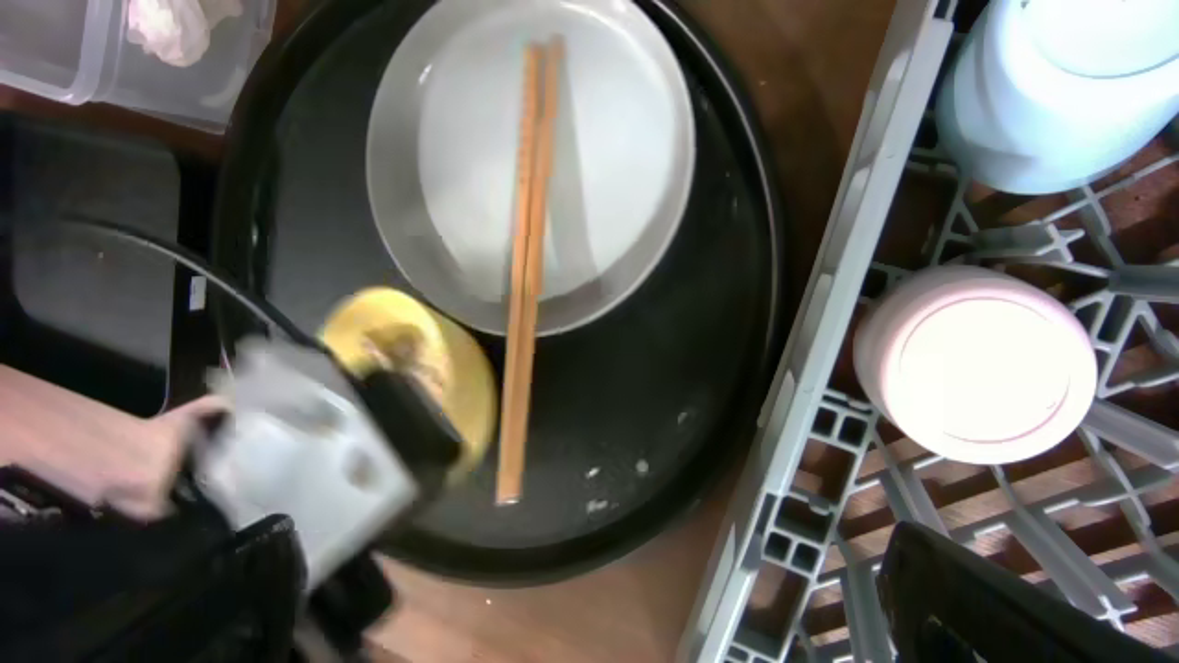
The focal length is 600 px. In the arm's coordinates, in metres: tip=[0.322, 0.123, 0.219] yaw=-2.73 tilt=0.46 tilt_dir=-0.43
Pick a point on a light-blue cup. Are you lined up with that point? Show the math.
Light-blue cup: pixel (1069, 76)
Going straight down, the gripper lands at: (726, 363)
Offset right in the picture ≈ 0.101 m
Offset up in the picture ≈ 0.100 m
Picture right, in the arm's axes = (cos(yaw), sin(yaw)) = (cos(-2.73), sin(-2.73)) = (-0.916, -0.400)
Picture up, in the arm's axes = (-sin(yaw), cos(yaw)) = (0.400, -0.916)
Move = offset right × picture right + offset up × picture up = 0.101 × (-0.916, -0.400) + 0.100 × (0.400, -0.916) = (-0.053, -0.132) m
Goal = tip + move = (0.322, 0.123) + (-0.053, -0.132) = (0.269, -0.009) m
Length of the move = √((-0.053)² + (-0.132)²) = 0.142 m
Lined up (within 0.02 m)? 0.142 ≥ 0.02, so no
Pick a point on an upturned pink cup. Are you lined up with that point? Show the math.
Upturned pink cup: pixel (977, 360)
Going straight down, the gripper lands at: (726, 363)
Offset right in the picture ≈ 0.084 m
Offset up in the picture ≈ 0.020 m
Picture right, in the arm's axes = (cos(yaw), sin(yaw)) = (cos(-2.73), sin(-2.73)) = (-0.916, -0.400)
Picture up, in the arm's axes = (-sin(yaw), cos(yaw)) = (0.400, -0.916)
Move = offset right × picture right + offset up × picture up = 0.084 × (-0.916, -0.400) + 0.020 × (0.400, -0.916) = (-0.069, -0.052) m
Goal = tip + move = (0.322, 0.123) + (-0.069, -0.052) = (0.253, 0.071) m
Length of the move = √((-0.069)² + (-0.052)²) = 0.086 m
Lined up (within 0.02 m)? 0.086 ≥ 0.02, so no
